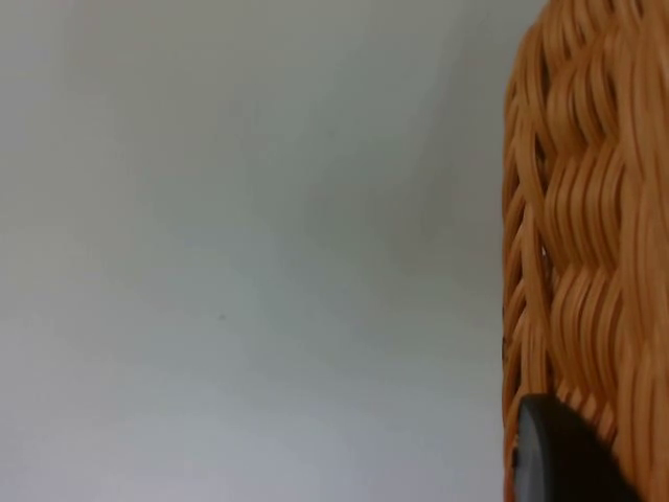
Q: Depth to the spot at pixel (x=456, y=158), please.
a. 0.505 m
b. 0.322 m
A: b
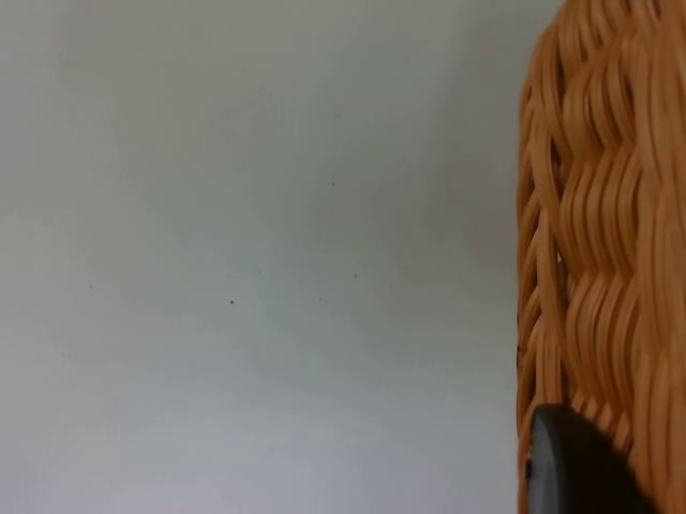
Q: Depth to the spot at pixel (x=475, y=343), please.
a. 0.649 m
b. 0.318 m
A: b
